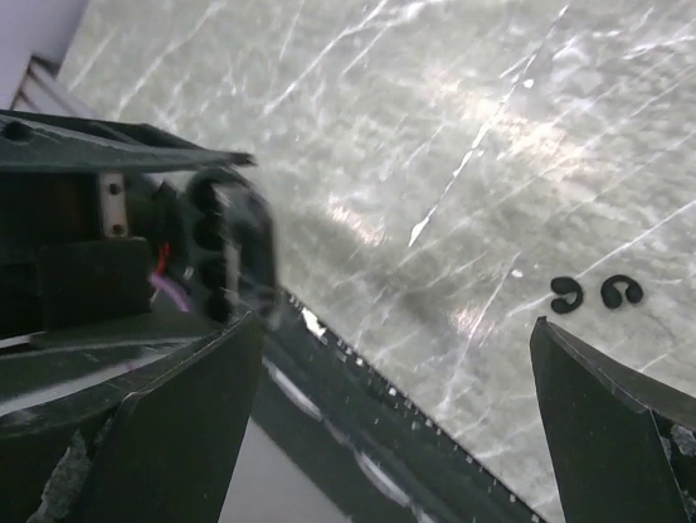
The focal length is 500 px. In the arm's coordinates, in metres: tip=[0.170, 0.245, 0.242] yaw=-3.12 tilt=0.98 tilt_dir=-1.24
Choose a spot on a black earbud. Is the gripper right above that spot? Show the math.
Black earbud: pixel (563, 285)
Where the gripper would land: (540, 305)
Offset right in the picture ≈ 0.017 m
Offset up in the picture ≈ 0.015 m
Picture right, in the arm's axes = (cos(yaw), sin(yaw)) = (cos(-3.12), sin(-3.12)) = (-1.000, -0.022)
Picture up, in the arm's axes = (-sin(yaw), cos(yaw)) = (0.022, -1.000)
Move = offset right * picture right + offset up * picture up = 0.017 * (-1.000, -0.022) + 0.015 * (0.022, -1.000) = (-0.017, -0.015) m
Target = tip + move = (0.170, 0.245) + (-0.017, -0.015) = (0.153, 0.230) m
Distance to move = sqrt((-0.017)^2 + (-0.015)^2) = 0.023 m
Lined up (within 0.02 m)? 0.023 >= 0.02, so no
